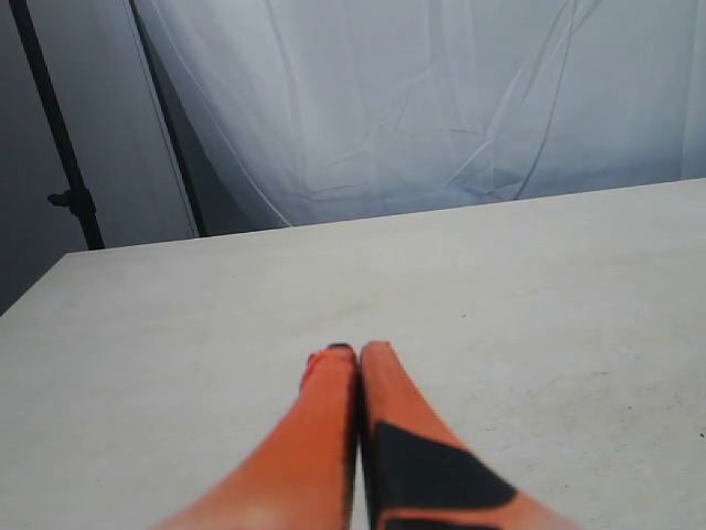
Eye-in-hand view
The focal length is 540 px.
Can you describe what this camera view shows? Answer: A pale, lightly marked tabletop fills most of the view, with nothing set down on it that can be clearly seen. Orange and black gripper fingers reach in from the bottom. Behind the table hangs a wrinkled, light-coloured sheet, and a dark pole stands at the left.
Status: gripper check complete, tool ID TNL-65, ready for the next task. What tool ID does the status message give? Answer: The tool ID is TNL-65.
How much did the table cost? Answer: I can't tell the table's price from a photo.
150 cm: is the dark stand pole @ 63,146 farther than that from the camera? Answer: No
I'd like the distance from the camera to the spot at pixel 630,253. (Unit: centimeters) Answer: 57.6
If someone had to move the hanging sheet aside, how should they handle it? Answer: Grip it gently by an edge and draw it aside slowly so that it doesn't tear or snag.
